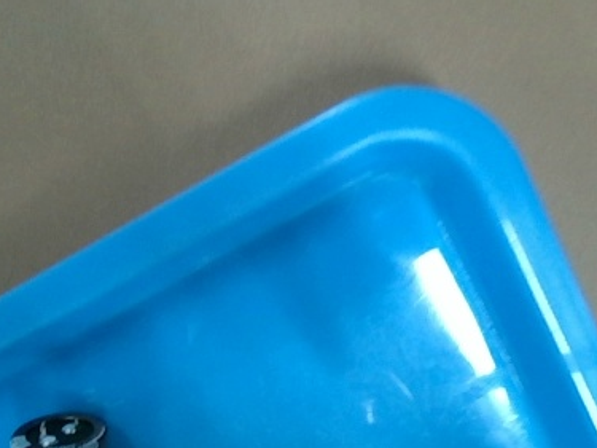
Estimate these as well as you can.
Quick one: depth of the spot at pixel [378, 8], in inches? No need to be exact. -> It's about 8 in away.
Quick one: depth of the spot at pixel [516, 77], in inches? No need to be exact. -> It's about 8 in away.
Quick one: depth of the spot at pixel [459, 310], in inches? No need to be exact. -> It's about 8 in away.
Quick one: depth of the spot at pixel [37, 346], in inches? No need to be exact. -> It's about 7 in away.
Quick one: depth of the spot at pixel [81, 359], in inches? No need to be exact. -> It's about 8 in away.
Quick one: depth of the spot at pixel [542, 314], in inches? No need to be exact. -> It's about 7 in away.
